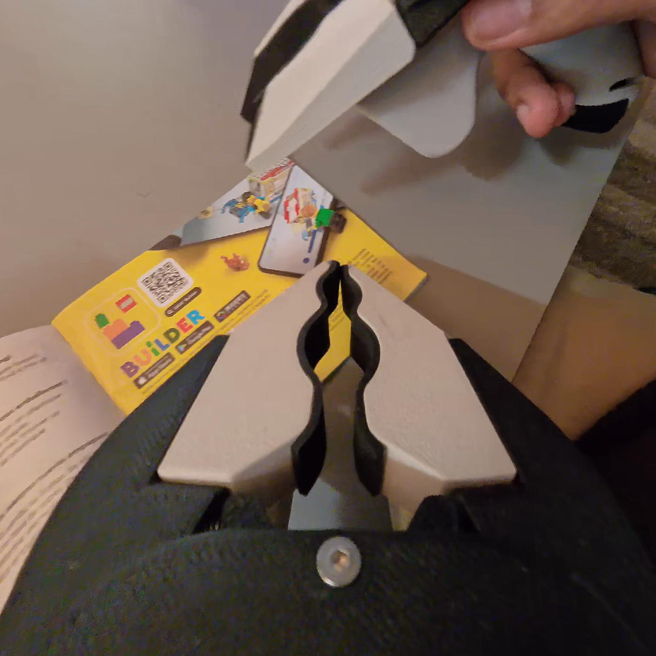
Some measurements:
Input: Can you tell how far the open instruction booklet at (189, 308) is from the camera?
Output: I'd estimate 17.5 centimeters.
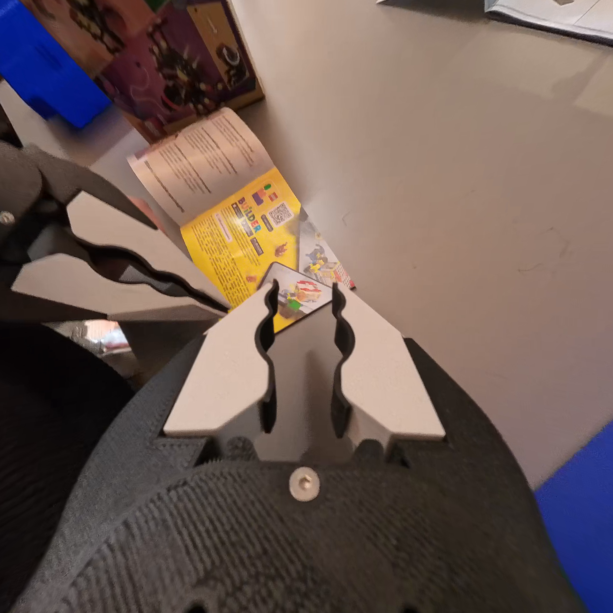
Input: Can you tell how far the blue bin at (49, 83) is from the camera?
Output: I'd estimate 30.0 centimeters.
